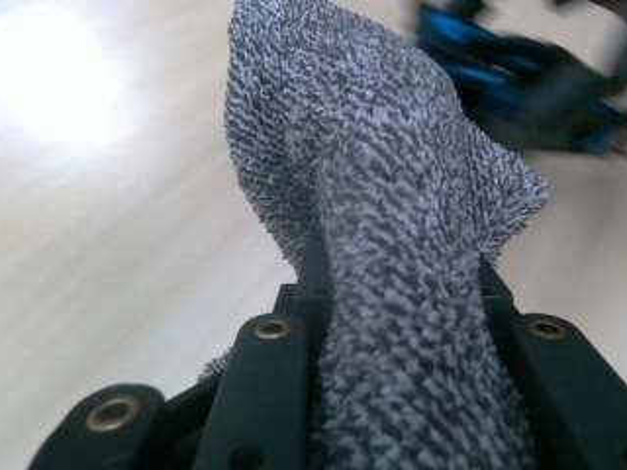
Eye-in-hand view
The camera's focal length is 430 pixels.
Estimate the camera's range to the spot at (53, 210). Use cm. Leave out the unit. 23.8
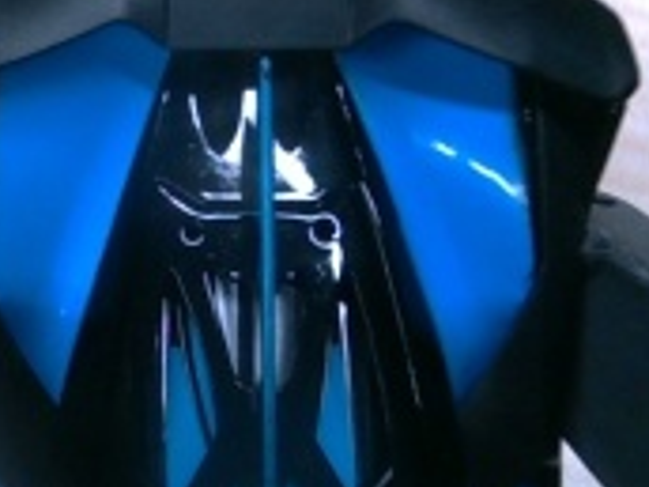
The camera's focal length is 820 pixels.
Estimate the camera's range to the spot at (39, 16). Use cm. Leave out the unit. 7.1
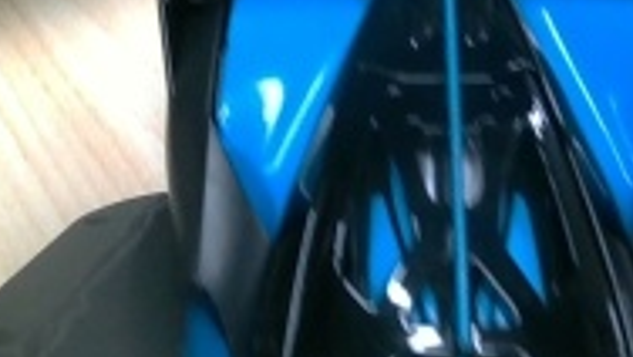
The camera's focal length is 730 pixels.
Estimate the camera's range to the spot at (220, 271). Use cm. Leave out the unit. 7.9
